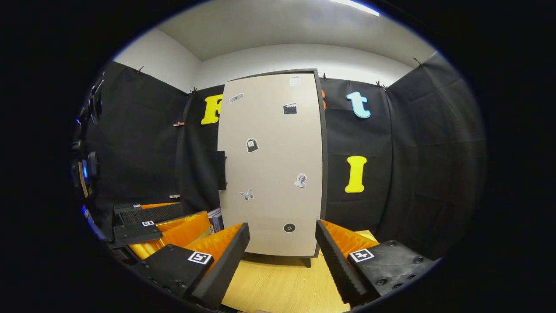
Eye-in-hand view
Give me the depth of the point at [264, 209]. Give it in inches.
about 14.8 in
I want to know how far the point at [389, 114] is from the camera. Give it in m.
about 0.789 m
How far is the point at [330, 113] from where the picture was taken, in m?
about 0.874 m
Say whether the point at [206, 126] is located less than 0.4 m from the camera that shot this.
no
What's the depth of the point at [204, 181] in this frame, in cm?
about 90.6 cm
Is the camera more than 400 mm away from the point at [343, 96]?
yes
